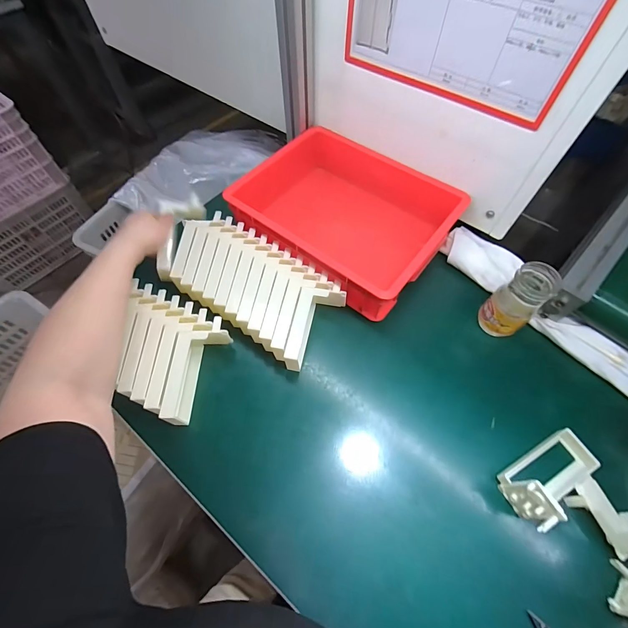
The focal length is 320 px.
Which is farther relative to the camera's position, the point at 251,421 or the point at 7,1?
the point at 7,1

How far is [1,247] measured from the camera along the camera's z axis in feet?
4.203

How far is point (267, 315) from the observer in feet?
1.544

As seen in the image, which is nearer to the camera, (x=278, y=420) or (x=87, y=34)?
(x=278, y=420)

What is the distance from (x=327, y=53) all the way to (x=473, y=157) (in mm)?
291

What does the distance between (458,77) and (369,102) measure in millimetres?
157

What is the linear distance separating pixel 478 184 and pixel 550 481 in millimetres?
438

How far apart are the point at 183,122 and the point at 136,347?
2019mm

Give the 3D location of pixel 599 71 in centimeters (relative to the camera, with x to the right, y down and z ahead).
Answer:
(31.0, -26.4, 34.6)

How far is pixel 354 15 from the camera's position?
461 mm

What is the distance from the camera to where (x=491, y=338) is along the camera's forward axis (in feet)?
1.722

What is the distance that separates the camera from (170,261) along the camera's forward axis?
1.685 ft

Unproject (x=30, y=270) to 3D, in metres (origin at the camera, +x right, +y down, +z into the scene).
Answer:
(-1.236, -0.188, 1.387)

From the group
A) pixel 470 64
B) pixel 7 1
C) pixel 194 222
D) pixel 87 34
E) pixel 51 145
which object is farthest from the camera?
pixel 51 145

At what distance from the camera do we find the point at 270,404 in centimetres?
46.2

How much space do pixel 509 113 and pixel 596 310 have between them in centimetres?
30.3

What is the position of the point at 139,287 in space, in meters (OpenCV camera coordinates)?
(-0.269, -0.040, 0.493)

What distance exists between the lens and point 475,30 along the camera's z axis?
1.277 feet

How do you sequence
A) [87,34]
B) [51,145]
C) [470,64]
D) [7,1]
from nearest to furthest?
[470,64] → [7,1] → [87,34] → [51,145]

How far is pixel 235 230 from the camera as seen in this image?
0.548 meters

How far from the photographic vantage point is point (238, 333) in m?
0.506

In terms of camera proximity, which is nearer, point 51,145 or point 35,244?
point 35,244

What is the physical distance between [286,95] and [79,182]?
161.9 cm
